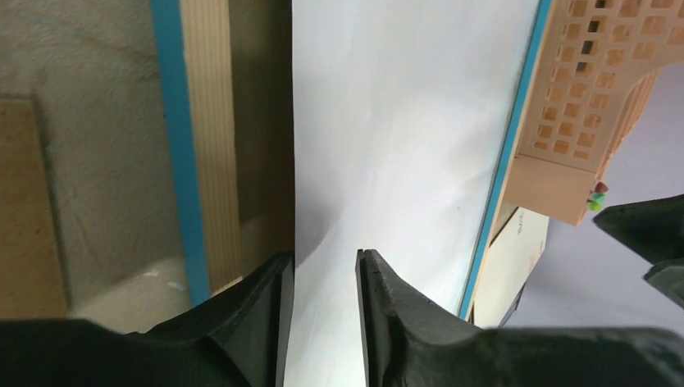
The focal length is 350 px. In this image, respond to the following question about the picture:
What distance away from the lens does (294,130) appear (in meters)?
0.16

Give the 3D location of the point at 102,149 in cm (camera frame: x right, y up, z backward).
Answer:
(-7.4, 1.4, -10.9)

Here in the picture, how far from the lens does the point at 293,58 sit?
0.15m

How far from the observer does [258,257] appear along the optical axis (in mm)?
171

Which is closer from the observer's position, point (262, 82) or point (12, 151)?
point (12, 151)

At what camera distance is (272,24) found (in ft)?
0.45

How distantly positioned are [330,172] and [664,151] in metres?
0.67

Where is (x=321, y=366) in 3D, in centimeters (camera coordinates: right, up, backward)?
(-1.5, -12.5, -25.1)

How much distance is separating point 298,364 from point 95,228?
0.525 ft

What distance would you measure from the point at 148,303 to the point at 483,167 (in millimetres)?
312

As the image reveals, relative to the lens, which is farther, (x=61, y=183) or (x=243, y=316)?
(x=61, y=183)

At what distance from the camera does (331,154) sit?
0.18m

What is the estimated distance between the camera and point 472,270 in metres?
0.43

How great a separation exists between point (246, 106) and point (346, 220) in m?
0.10

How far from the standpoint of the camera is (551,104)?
38.4 cm

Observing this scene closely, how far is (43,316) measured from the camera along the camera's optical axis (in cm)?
11.2

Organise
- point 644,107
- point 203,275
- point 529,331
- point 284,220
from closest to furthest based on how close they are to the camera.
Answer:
point 529,331
point 203,275
point 284,220
point 644,107

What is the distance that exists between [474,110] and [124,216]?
10.38 inches

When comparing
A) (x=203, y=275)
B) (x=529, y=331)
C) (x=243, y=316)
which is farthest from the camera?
(x=203, y=275)

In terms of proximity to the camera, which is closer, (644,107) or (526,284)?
(644,107)

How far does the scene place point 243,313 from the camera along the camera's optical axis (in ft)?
0.26

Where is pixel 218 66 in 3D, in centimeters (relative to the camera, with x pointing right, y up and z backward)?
(-3.9, 4.0, -11.0)

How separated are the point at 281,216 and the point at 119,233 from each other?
0.07 metres
